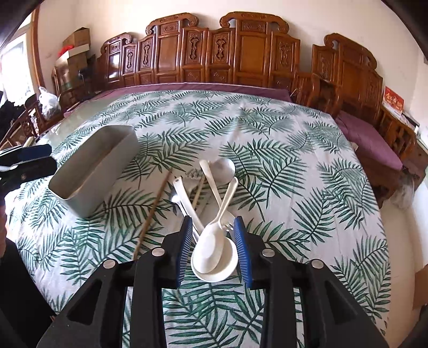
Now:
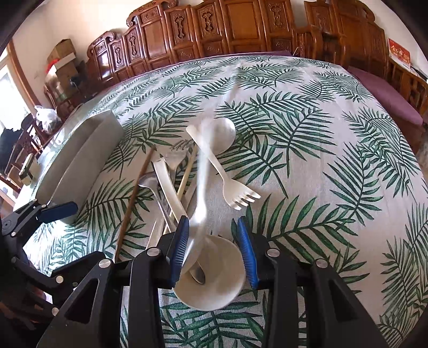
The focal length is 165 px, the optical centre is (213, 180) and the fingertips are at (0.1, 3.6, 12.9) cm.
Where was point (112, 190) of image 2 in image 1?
[131, 197]
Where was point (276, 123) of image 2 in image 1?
[264, 167]
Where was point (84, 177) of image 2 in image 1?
[106, 182]
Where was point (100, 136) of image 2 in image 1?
[122, 149]
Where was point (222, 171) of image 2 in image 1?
[219, 199]
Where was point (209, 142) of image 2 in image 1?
[215, 176]
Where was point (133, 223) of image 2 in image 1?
[152, 225]
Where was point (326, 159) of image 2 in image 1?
[295, 199]
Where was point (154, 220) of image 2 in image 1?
[170, 225]
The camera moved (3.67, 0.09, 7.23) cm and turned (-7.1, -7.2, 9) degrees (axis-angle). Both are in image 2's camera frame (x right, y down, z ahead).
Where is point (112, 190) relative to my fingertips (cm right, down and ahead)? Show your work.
Match in image 1: (131, 197)
Lens distortion: too large to triangulate
Estimated depth ~ 19.1 cm
Right of the camera ~ -13.5 cm
Down from the camera ~ 1.4 cm
From the fingertips = (right, down, depth) - fingertips = (-13.5, 1.4, 19.1) - (0.1, 3.6, 12.9) = (-13.6, -2.2, 6.2) cm
Is that point where the fingertips would close? no
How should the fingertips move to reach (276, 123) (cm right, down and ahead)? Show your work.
Match in image 1: (264, 167)
Lens distortion: too large to triangulate
Estimated depth ~ 19.7 cm
Right of the camera ~ 8.4 cm
Down from the camera ~ -7.6 cm
From the fingertips = (right, down, depth) - fingertips = (8.4, -7.6, 19.7) - (0.1, 3.6, 12.9) = (8.3, -11.2, 6.8) cm
Is that point where the fingertips would close? no
